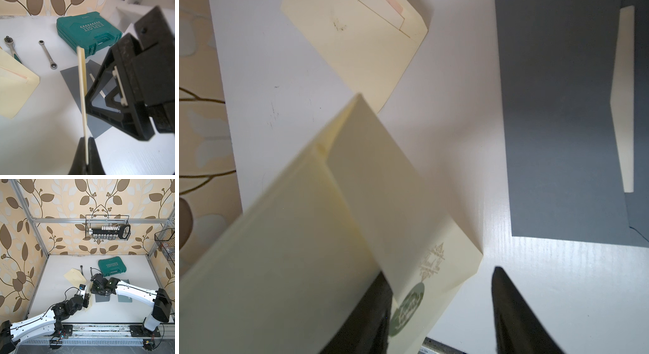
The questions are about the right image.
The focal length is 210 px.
on the wrist cam picture how far up or down is the grey envelope located at x=557, y=106 from where the fingers aim
Report lengths in centimeters. Format: JSON Use signs: + is down.
Answer: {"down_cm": -4.5}
Still short of the grey envelope located at x=557, y=106 after the jaws advance 5 centimetres straight ahead? Format: JSON
Answer: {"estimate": true}
Left or right of the gripper: the grey envelope located at x=557, y=106? Format: JSON
Answer: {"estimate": "right"}
